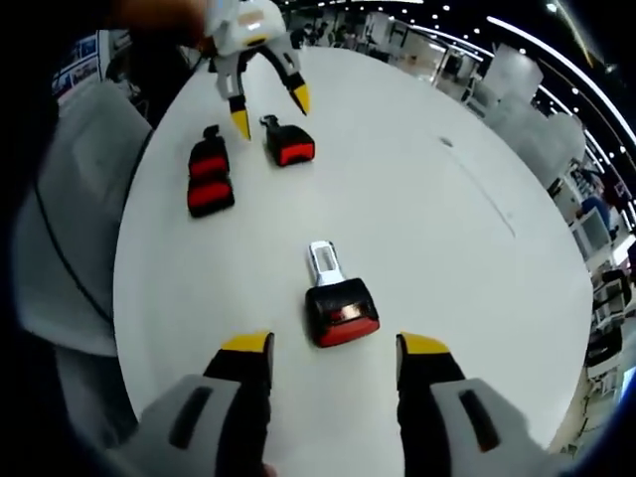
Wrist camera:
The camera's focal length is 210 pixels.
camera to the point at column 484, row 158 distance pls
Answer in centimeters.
40.7
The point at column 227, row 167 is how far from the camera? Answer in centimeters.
21.8
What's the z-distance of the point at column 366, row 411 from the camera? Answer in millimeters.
130
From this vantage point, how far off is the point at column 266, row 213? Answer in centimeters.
21.4
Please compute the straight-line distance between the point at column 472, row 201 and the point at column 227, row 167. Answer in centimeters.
37.2
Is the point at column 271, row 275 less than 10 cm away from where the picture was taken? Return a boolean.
false
